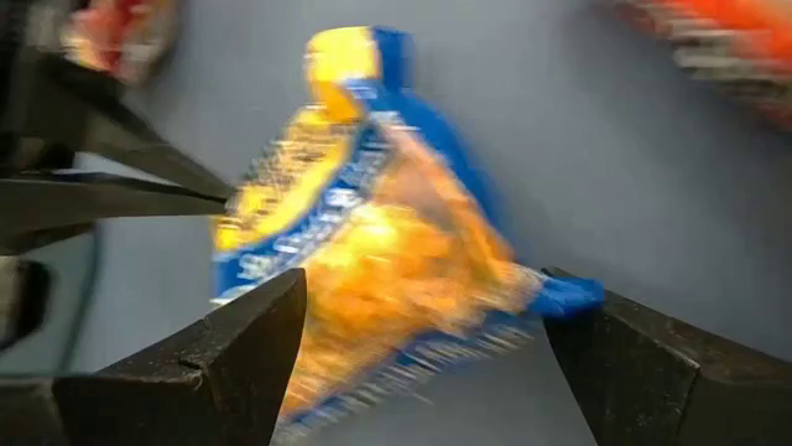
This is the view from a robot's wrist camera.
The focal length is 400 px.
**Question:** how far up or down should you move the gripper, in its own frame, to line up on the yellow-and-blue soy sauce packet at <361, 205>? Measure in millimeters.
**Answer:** Move the gripper 21mm up.

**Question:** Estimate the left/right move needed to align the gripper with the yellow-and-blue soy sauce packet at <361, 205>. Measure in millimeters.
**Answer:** About 19mm to the left.

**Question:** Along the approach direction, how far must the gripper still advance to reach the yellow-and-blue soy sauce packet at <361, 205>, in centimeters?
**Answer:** That'd be 0.9cm.

